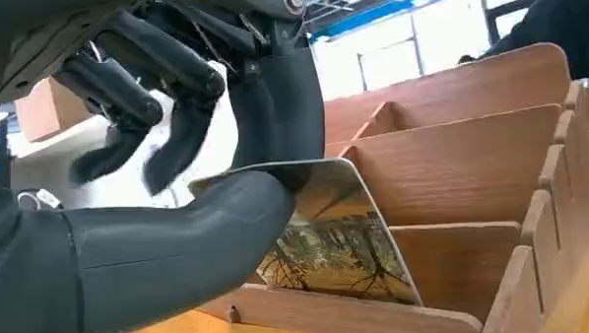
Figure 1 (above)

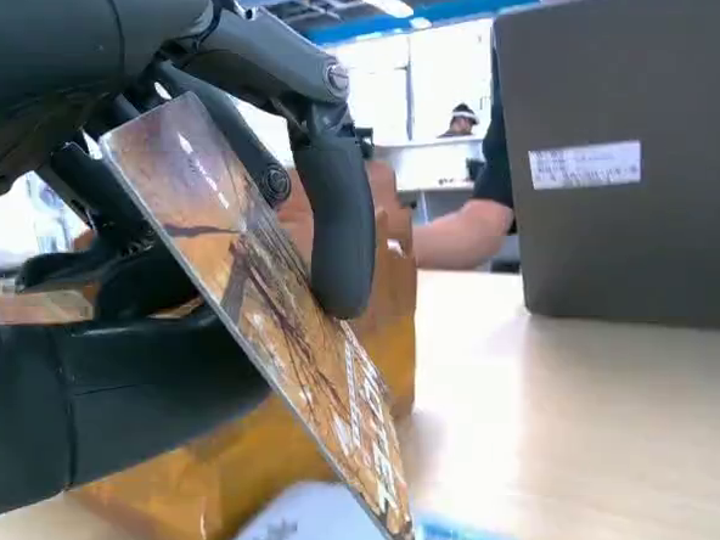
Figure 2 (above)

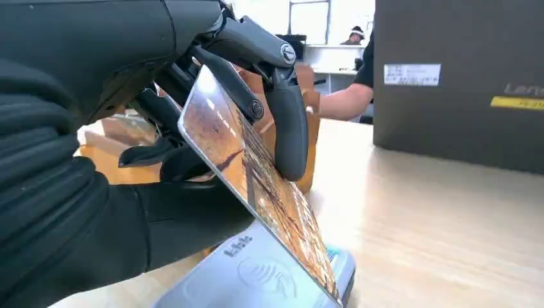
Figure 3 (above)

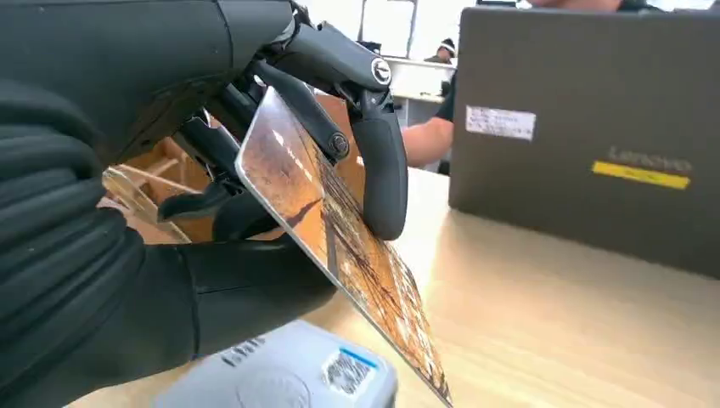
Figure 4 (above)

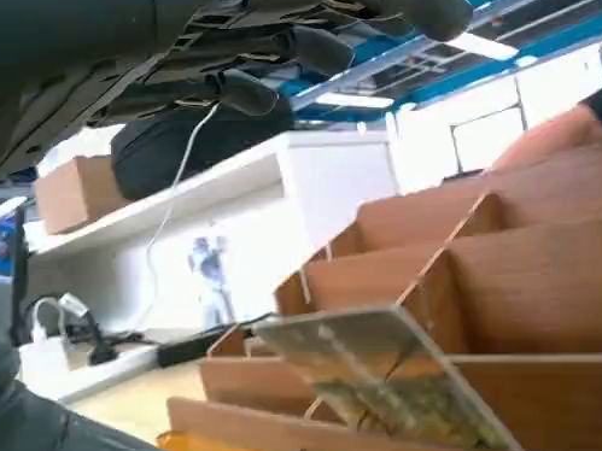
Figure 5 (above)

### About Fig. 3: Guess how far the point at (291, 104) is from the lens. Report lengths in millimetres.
Depth: 138 mm.

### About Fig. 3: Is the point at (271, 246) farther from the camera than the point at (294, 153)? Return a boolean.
true

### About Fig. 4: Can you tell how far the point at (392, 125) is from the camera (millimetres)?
Close to 139 mm.

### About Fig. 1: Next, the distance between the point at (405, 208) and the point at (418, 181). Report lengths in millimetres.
I get 19 mm.

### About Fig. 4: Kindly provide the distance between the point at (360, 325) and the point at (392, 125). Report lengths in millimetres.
Looks like 161 mm.

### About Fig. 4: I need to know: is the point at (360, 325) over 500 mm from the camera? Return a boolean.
false

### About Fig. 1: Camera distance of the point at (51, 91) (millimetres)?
867 mm from the camera.

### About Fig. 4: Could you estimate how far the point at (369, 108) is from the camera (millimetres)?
136 mm, roughly.

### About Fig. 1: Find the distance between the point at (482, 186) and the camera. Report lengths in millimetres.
I'd estimate 214 mm.

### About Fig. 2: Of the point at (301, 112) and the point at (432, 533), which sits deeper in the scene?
The point at (432, 533) is farther.

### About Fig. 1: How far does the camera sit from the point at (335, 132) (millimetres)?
I'd estimate 321 mm.

